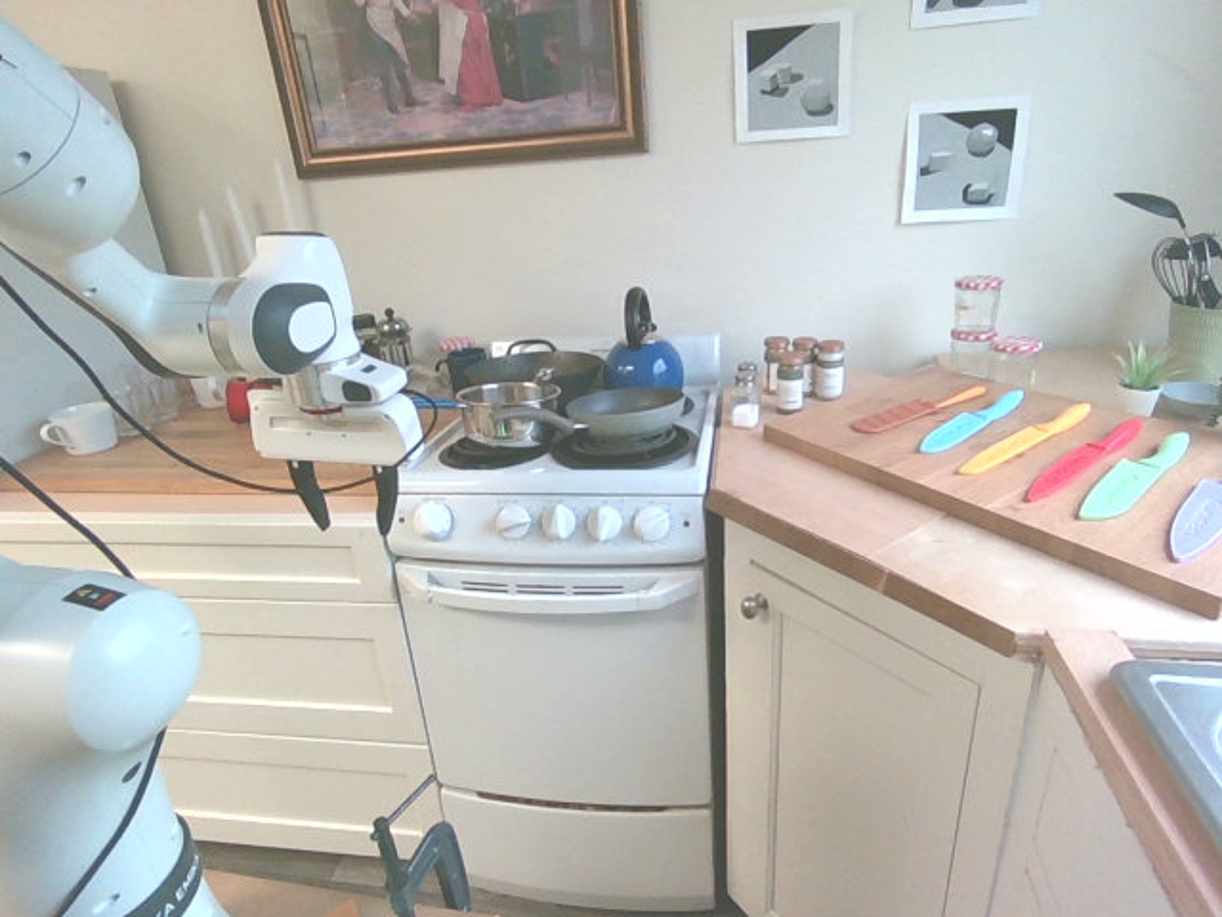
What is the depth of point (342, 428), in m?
0.837
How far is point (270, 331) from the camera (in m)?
0.676
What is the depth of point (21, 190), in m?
0.456
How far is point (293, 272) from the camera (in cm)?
72.1
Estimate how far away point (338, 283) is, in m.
0.778
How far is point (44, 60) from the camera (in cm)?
45.1
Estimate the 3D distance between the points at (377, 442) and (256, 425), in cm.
15.2
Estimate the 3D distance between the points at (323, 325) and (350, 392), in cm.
8.6
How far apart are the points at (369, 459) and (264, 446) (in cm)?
13.5
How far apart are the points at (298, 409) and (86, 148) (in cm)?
39.2
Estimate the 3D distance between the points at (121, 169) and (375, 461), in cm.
40.1
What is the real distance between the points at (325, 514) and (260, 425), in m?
0.133
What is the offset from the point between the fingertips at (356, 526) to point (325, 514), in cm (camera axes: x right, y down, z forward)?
-3.9, -1.4, 0.4
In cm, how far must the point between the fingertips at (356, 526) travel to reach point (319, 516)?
4.4
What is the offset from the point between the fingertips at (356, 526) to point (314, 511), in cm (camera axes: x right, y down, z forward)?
-4.8, -1.9, -0.9
